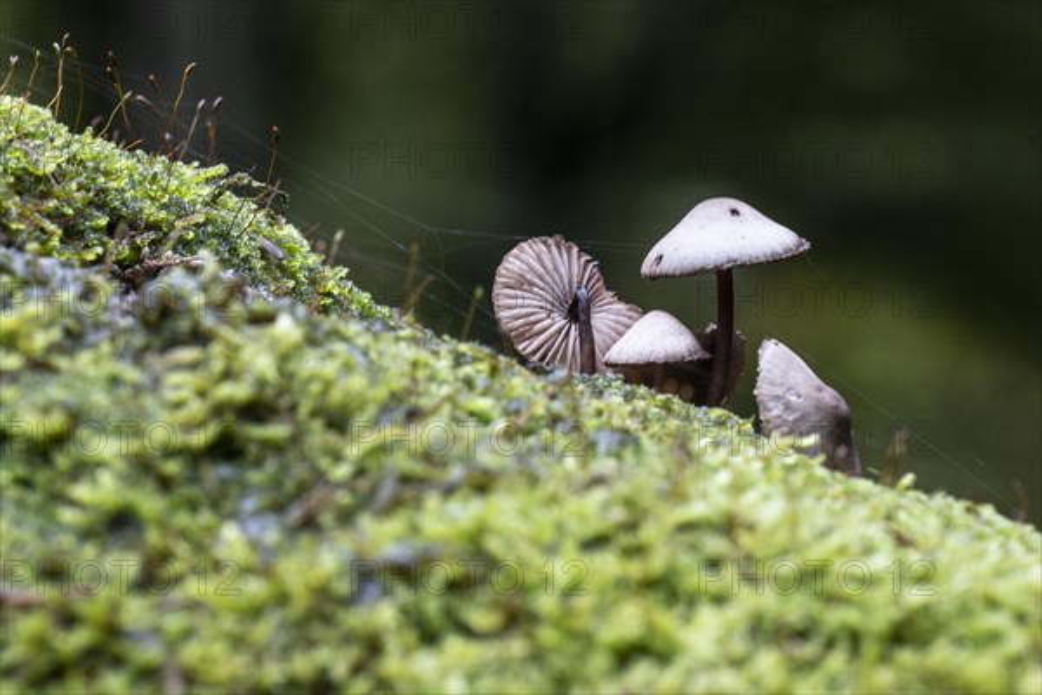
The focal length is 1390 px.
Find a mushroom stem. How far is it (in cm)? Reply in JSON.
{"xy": [723, 337], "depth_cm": 27.5}
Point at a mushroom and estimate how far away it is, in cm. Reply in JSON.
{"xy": [719, 254], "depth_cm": 26.1}
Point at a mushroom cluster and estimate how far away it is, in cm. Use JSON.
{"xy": [659, 341], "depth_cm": 27.1}
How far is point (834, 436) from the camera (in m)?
0.248
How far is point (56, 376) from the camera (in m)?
0.169
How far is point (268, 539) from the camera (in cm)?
15.9
